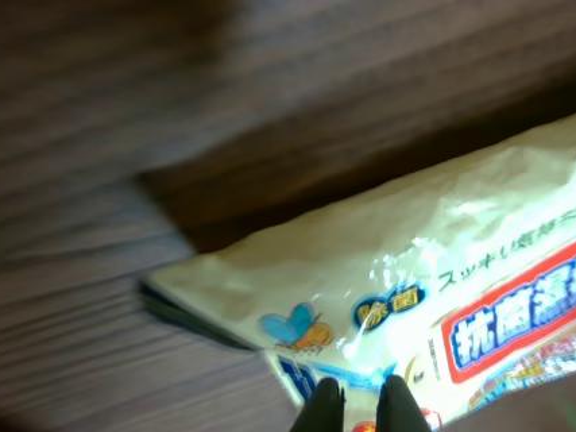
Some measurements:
What is the lateral distance, with direction, from the gripper tips to the snack bag at (526, 265)? The side-to-side move that centers the gripper on the snack bag at (526, 265) is 5.5 centimetres to the right.
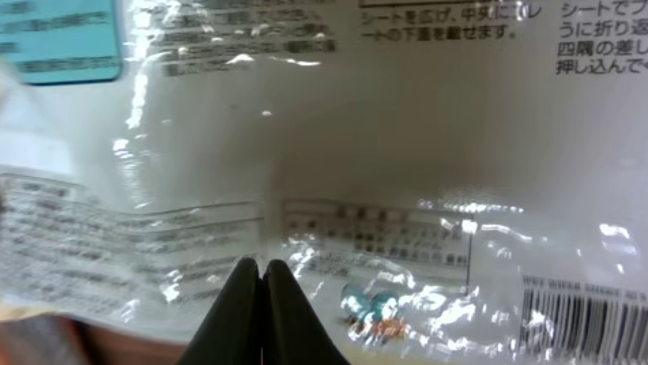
What is the lateral distance, with direction, from the gripper tips to the barcode at (605, 332)? The side-to-side move that centers the gripper on the barcode at (605, 332) is 7.2 centimetres to the right.
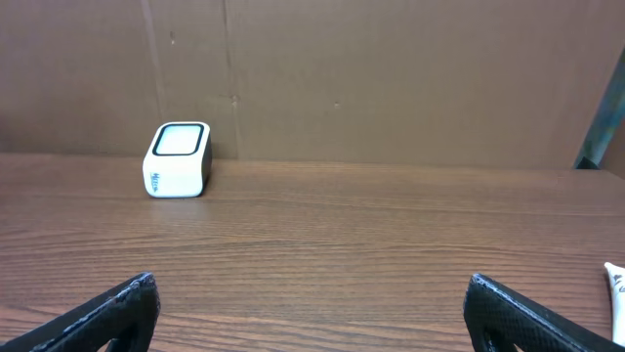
What is the lateral distance, with direction, from the gripper tips to the white Pantene tube at (615, 270)? The side-to-side move that centers the gripper on the white Pantene tube at (615, 270) is 32.9 centimetres to the right.
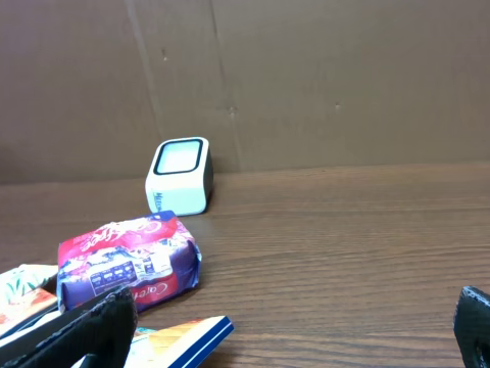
What is the lateral distance, with direction, from the gripper tips to the snack bag at (138, 254)? The side-to-side move that centers the gripper on the snack bag at (138, 254) is 15.3 centimetres to the left.
